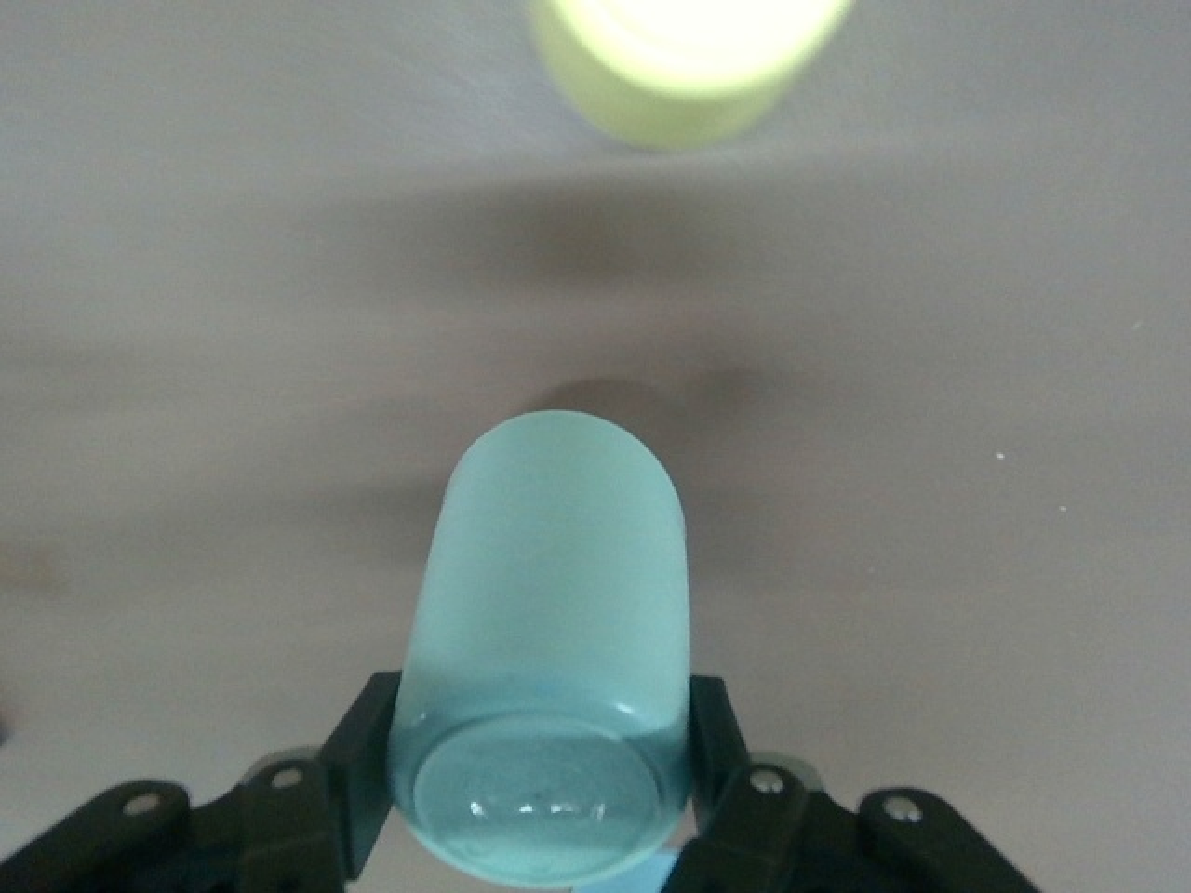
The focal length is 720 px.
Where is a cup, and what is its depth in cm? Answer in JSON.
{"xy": [540, 773], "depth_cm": 12.5}
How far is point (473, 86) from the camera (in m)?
0.19
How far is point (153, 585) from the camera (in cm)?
26.0
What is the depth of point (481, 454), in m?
0.19
